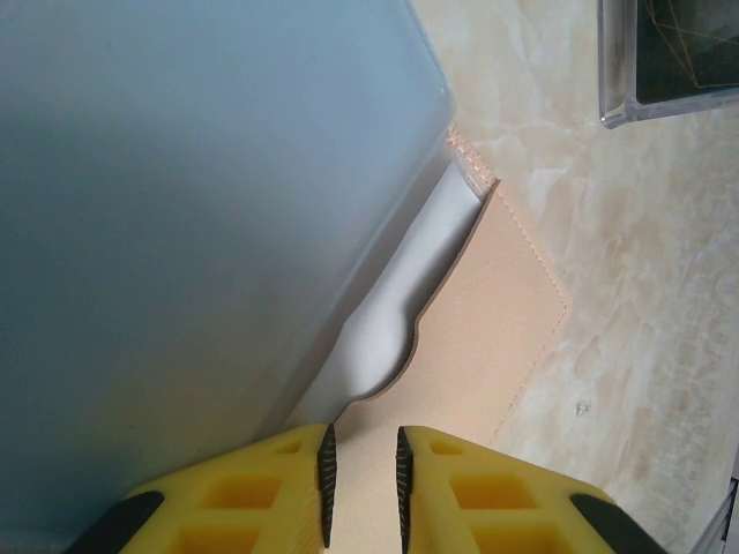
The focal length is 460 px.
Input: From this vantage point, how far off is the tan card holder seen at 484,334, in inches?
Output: 5.2 in
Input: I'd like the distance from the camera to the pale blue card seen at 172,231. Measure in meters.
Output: 0.071 m
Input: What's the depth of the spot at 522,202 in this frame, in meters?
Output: 0.134 m
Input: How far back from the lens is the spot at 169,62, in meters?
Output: 0.066 m
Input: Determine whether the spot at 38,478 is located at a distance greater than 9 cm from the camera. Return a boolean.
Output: false
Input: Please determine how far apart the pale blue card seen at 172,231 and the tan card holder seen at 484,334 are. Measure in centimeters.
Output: 9.2 cm
